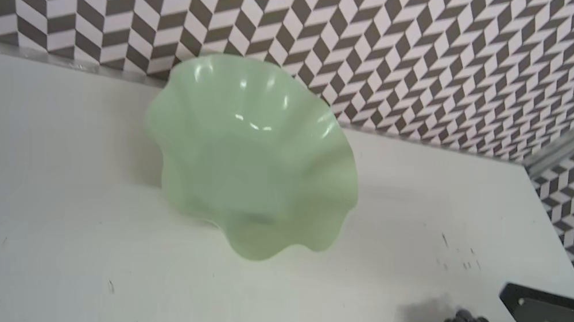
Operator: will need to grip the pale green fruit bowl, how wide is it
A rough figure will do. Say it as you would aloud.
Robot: twenty-five centimetres
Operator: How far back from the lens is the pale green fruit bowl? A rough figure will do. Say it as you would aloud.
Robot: forty-four centimetres
